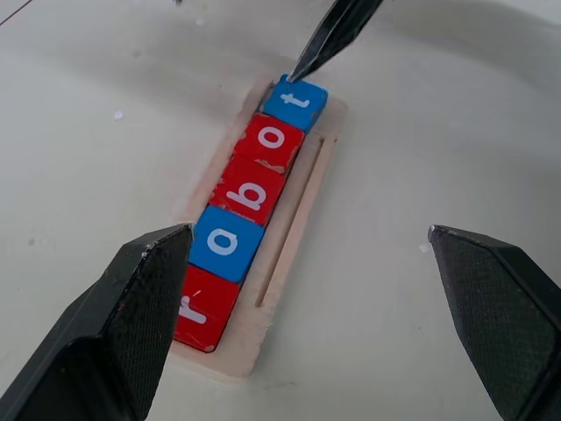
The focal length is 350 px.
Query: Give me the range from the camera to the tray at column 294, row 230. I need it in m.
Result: 0.183 metres.
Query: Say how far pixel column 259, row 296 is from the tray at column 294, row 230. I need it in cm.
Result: 3.9 centimetres.
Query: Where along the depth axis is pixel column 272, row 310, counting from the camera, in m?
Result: 0.166 metres.
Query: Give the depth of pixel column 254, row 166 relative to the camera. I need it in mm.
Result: 191 millimetres.
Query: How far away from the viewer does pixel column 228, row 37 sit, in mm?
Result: 229 millimetres.
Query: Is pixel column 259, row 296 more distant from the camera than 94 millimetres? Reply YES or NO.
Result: YES.
